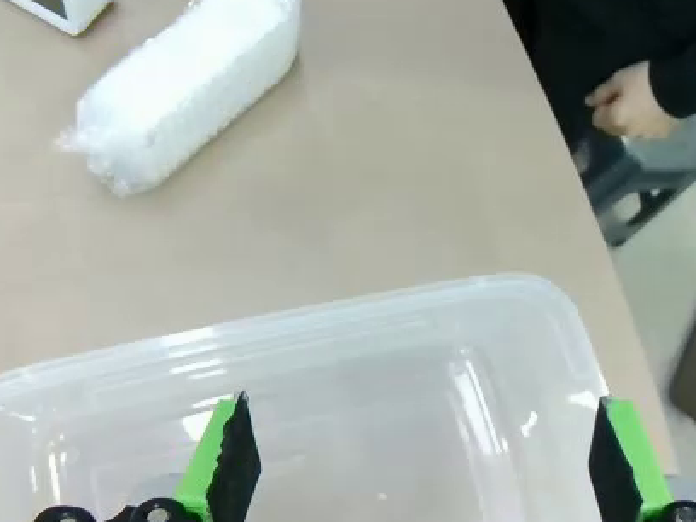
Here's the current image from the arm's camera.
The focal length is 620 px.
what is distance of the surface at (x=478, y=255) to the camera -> Estimated at 42.5 cm.
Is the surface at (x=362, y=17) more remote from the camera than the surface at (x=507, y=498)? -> Yes
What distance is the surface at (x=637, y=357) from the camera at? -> Estimated at 42.2 cm.
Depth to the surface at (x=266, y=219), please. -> Approximately 40.8 cm.
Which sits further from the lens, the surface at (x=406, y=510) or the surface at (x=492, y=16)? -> Looks like the surface at (x=492, y=16).
